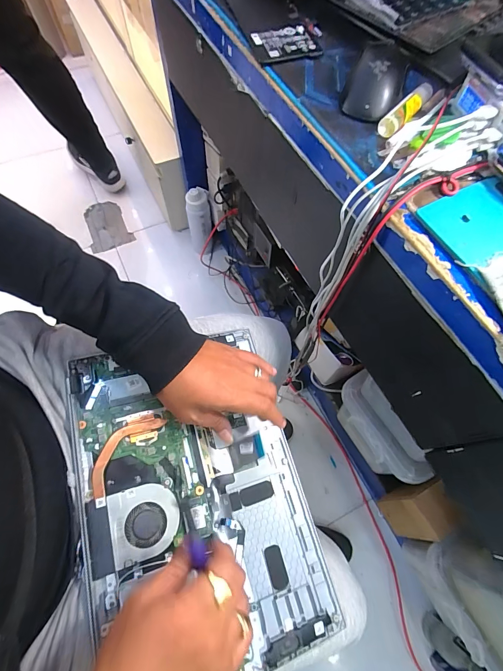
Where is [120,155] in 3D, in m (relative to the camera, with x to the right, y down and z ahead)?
(-0.659, -0.902, 1.628)

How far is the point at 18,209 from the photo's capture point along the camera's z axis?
1.028ft

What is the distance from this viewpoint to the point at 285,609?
1.114 ft

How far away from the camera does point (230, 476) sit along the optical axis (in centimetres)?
38.3

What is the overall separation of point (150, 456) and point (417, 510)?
0.558 m

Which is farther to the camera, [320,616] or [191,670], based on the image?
[320,616]

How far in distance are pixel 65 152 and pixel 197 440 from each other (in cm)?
146.1

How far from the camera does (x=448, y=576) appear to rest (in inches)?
22.91

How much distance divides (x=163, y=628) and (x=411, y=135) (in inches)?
19.64

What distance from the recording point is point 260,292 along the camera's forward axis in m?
1.097

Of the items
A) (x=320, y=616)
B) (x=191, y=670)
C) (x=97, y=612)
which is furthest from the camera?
(x=320, y=616)

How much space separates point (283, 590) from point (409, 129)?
51.6cm

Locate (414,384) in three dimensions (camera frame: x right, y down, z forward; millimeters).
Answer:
(201, 61, 401)

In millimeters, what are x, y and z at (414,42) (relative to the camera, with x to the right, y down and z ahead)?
(194, -348, 386)

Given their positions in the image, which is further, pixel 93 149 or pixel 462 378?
pixel 93 149

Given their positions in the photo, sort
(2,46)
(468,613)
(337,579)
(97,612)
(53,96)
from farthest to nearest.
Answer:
(53,96), (2,46), (468,613), (337,579), (97,612)

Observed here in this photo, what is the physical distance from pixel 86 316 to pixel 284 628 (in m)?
0.369

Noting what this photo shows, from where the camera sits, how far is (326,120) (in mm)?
368

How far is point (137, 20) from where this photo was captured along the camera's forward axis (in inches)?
51.94

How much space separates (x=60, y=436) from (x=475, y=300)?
0.437 m

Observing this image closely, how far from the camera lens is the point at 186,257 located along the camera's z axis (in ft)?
4.231

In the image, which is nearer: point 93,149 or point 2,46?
point 2,46

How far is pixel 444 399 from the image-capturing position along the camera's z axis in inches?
14.75
